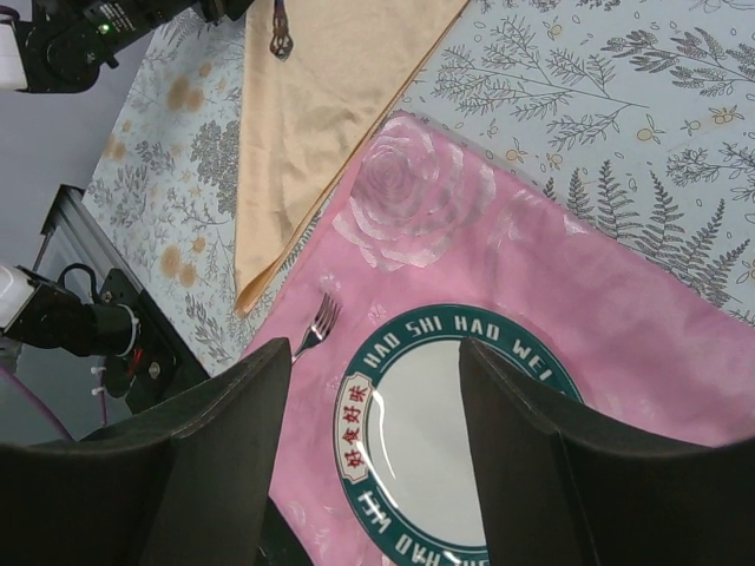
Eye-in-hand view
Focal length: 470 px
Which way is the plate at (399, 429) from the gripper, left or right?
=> right
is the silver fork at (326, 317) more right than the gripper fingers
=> nope
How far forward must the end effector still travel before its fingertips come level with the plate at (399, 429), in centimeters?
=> 6.8
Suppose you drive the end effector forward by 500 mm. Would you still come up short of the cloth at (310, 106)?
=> nope
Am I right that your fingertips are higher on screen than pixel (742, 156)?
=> nope
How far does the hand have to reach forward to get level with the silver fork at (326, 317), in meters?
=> 0.169
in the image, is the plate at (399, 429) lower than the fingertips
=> yep
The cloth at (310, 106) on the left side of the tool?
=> yep
